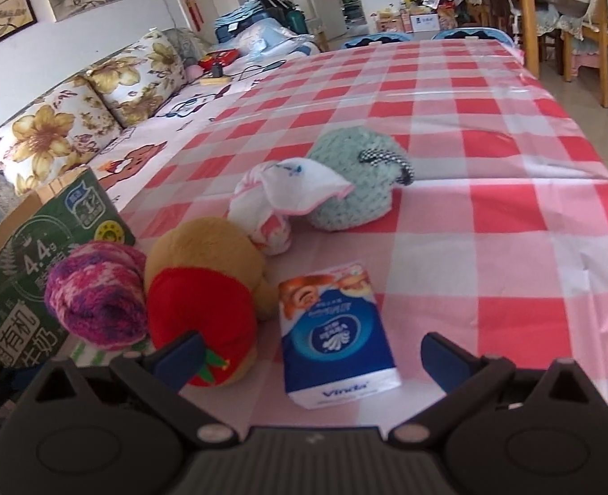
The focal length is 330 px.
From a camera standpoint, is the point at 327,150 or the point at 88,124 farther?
the point at 88,124

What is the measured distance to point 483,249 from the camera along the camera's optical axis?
7.25 inches

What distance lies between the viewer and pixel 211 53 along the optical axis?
1.587m

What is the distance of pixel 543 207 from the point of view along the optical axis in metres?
0.191

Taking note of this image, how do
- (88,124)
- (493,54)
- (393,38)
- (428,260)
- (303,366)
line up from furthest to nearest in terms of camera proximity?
1. (88,124)
2. (393,38)
3. (493,54)
4. (428,260)
5. (303,366)

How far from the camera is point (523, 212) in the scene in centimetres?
19.5

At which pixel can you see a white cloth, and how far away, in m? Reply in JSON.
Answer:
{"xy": [289, 194], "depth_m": 0.203}

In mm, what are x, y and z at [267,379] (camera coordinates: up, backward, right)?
(-71, -169, -20)

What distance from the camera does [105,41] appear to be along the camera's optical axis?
4.021ft

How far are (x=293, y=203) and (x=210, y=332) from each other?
0.307ft

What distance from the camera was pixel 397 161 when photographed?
220 millimetres

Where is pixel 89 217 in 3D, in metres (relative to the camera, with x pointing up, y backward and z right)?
(0.030, -0.266, -0.202)

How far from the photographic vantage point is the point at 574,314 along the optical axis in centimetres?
13.1

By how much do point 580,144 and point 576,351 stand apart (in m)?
0.233

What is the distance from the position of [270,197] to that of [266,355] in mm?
94

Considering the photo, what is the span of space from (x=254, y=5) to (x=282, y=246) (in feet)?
6.240

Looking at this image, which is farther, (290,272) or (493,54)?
(493,54)

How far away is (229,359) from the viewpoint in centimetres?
14.8

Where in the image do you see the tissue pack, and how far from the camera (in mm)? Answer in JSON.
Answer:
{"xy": [338, 337], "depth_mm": 147}
